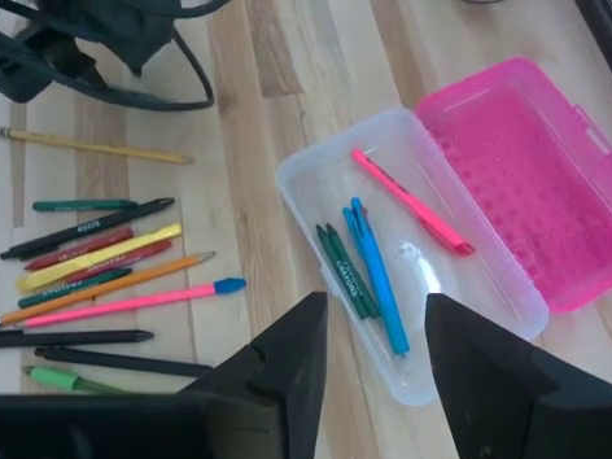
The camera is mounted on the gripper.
sideways alignment to the pink pen at pixel [438, 228] - 7.3 centimeters right.
sideways alignment to the green pen at pixel [113, 274] - 19.6 centimeters left.
sideways alignment to the black marker at pixel [42, 245] - 25.7 centimeters left.
sideways alignment to the pink pencil at pixel [226, 285] - 10.2 centimeters left.
the pink pen at pixel [438, 228] forward offset from the jaw tips along the approach axis - 23.9 centimeters.
gripper approach distance the black marker at pixel [42, 245] - 22.5 centimeters.
